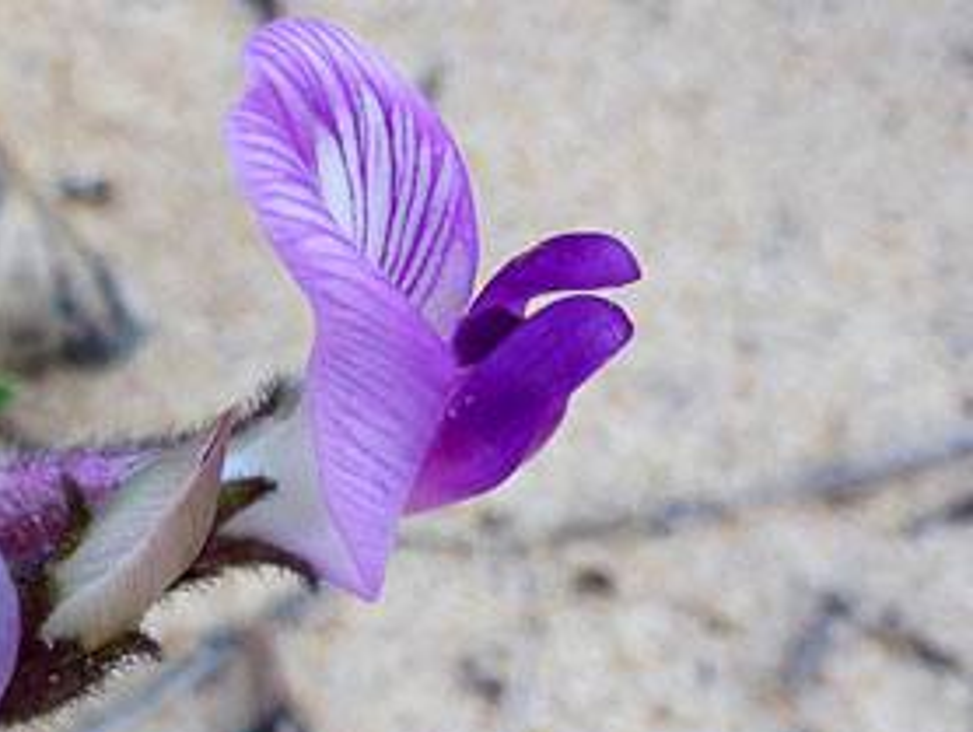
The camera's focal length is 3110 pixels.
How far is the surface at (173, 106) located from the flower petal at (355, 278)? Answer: approximately 0.121 m
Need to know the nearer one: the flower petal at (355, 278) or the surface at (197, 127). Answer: the flower petal at (355, 278)
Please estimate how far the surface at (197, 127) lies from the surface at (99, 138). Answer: approximately 0.007 m
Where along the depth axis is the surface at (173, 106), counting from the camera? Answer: approximately 0.210 m
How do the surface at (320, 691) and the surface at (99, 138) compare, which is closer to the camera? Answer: the surface at (320, 691)
